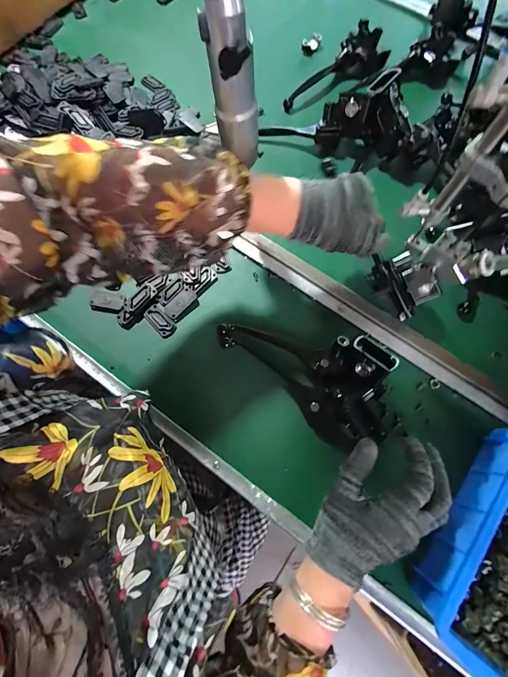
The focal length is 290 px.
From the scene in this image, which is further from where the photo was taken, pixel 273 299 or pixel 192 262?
pixel 273 299

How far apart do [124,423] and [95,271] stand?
0.13 meters

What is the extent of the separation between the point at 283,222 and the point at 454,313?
28.7cm

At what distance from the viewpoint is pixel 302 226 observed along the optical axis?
1.052 feet

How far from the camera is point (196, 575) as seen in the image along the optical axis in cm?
22.5

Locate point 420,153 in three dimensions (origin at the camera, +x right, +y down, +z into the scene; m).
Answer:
(0.255, -0.284, 0.446)

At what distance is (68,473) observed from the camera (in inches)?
7.68

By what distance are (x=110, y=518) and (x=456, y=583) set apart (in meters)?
0.32

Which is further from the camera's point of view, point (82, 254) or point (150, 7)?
point (150, 7)

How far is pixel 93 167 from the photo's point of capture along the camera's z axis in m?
0.21

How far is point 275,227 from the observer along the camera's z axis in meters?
0.32

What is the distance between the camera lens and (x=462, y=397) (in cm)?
38.3

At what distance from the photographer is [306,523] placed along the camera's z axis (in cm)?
34.0

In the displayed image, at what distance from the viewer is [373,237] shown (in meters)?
0.32

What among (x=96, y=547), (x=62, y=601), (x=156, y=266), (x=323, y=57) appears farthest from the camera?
(x=323, y=57)

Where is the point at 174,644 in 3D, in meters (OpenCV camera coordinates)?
(-0.049, 0.190, 0.180)

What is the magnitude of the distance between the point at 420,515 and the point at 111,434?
0.27 meters

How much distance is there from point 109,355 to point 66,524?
0.24m

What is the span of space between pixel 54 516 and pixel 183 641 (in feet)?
0.37

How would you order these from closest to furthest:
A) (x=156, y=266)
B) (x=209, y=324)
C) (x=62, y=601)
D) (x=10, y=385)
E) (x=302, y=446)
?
(x=62, y=601) → (x=10, y=385) → (x=156, y=266) → (x=302, y=446) → (x=209, y=324)

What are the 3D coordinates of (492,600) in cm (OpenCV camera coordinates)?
(23.7, 26.1, 29.0)

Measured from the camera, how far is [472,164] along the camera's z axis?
0.19m

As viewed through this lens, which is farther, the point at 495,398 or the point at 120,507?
the point at 495,398
